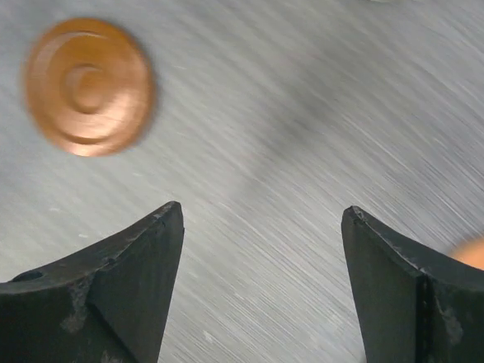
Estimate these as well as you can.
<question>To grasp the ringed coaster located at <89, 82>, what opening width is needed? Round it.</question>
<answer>I'd estimate 11cm.</answer>
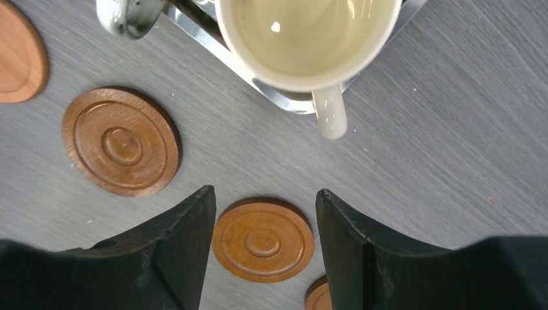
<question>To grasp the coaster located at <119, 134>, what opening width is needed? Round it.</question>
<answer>I'd estimate 11cm.</answer>
